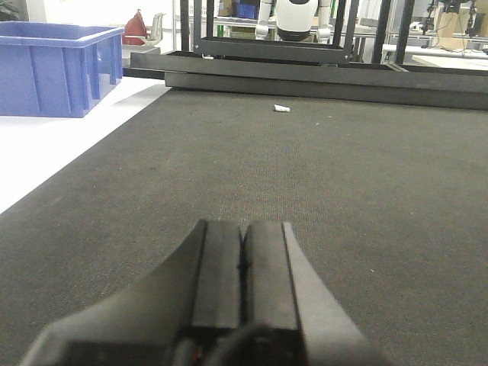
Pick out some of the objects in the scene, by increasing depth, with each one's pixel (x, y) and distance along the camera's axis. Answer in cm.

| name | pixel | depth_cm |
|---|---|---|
| blue plastic bin | [47, 69] | 78.3 |
| small white object | [277, 107] | 83.0 |

